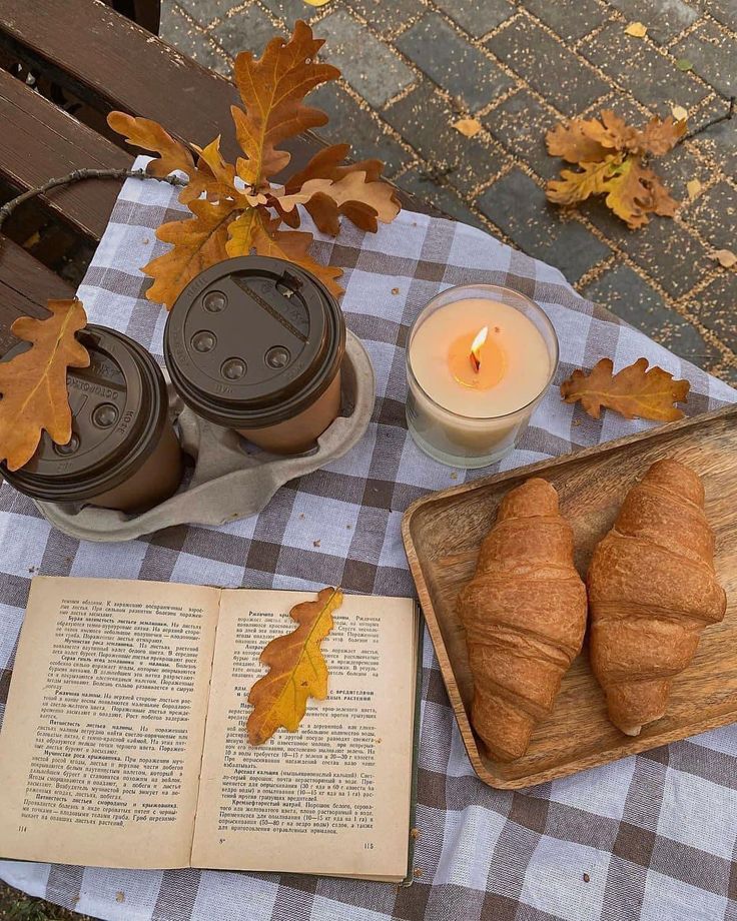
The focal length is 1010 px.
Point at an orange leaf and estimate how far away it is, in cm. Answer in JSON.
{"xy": [277, 100], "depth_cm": 55.7}
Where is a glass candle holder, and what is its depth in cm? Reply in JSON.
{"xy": [477, 374], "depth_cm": 55.5}
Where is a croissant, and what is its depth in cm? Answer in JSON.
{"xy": [522, 619], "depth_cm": 53.8}
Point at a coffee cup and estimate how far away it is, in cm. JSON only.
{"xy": [258, 350], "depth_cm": 49.6}
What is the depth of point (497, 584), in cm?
54.6
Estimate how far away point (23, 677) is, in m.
0.572
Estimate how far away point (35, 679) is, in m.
0.573
